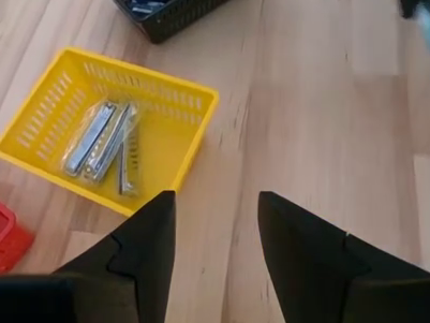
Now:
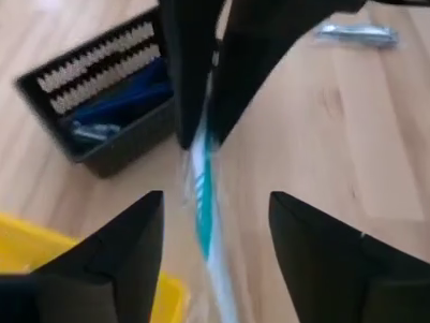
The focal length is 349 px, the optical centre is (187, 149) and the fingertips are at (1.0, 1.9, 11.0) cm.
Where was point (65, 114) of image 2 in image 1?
out of view
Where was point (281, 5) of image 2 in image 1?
out of view
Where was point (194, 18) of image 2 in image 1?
out of view
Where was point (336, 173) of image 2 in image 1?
[336, 42]
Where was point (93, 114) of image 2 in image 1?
out of view
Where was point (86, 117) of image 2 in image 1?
out of view
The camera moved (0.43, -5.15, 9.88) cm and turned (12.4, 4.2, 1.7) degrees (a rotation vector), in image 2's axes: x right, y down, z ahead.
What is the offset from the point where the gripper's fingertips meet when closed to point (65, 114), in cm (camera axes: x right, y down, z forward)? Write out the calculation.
In image 1: out of view, so can't triangulate
Estimated depth ≈ 31.8 cm
Right of the camera = (x − centre x) × depth / focal length = (65 − 187) × 31.8 / 349 = -11.1 cm
Down from the camera = (y − centre y) × depth / focal length = (114 − 149) × 31.8 / 349 = -3.2 cm
From the fingertips = (right, down, depth) − fingertips = (-11.1, -3.2, 31.8) − (1.0, 1.9, 11.0) = (-12.1, -5.1, 20.8) cm
If I closed now, would that point be between the fingertips? no
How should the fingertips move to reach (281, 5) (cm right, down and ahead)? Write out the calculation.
In image 1: out of view, so can't triangulate
Estimated depth ≈ 11.8 cm
Right of the camera = (x − centre x) × depth / focal length = (281 − 187) × 11.8 / 349 = 3.2 cm
Down from the camera = (y − centre y) × depth / focal length = (5 − 149) × 11.8 / 349 = -4.9 cm
From the fingertips = (right, down, depth) − fingertips = (3.2, -4.9, 11.8) − (1.0, 1.9, 11.0) = (2.2, -6.8, 0.8) cm
If I closed now, would that point be between the fingertips? no
